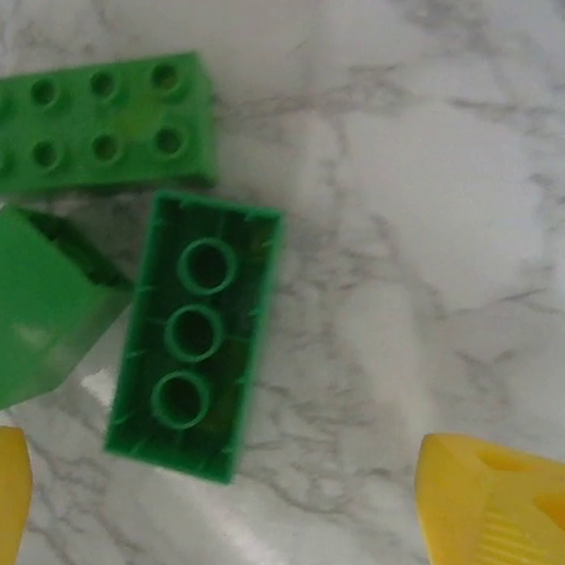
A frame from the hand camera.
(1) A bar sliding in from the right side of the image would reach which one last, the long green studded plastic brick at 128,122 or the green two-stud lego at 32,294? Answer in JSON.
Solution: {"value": "the green two-stud lego"}
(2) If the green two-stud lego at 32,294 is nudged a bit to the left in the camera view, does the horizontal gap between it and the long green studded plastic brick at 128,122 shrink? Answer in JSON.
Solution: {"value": "no"}
